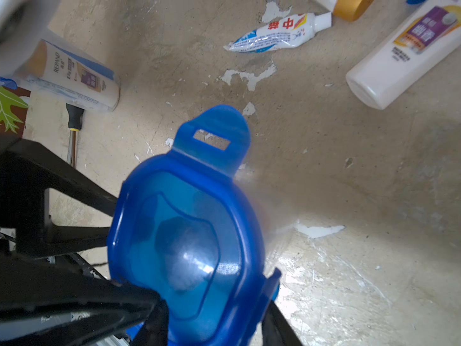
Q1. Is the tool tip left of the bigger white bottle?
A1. yes

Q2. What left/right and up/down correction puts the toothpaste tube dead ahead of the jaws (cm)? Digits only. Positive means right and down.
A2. [+7.1, -12.3]

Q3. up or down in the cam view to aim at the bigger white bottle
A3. up

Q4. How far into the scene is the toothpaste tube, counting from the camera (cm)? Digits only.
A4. 21.0

